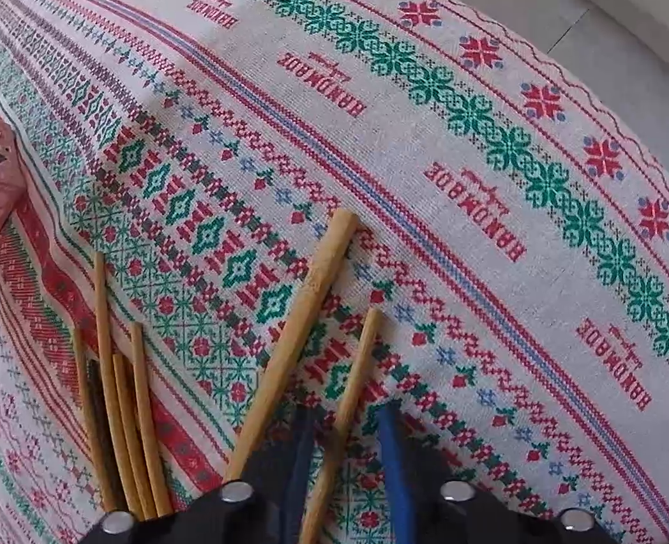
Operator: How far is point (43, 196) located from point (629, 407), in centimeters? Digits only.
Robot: 27.2
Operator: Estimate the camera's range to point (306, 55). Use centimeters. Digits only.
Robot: 13.4
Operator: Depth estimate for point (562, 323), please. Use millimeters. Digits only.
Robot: 110
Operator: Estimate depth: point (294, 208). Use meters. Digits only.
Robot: 0.130
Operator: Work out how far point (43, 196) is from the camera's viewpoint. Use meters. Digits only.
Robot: 0.160
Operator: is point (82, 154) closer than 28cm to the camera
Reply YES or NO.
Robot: YES
